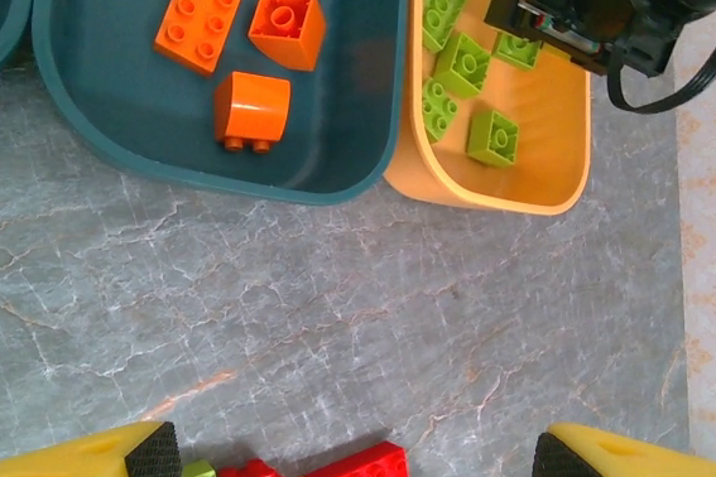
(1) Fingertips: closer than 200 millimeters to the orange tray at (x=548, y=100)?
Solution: no
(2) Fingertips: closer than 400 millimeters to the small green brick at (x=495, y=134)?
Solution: yes
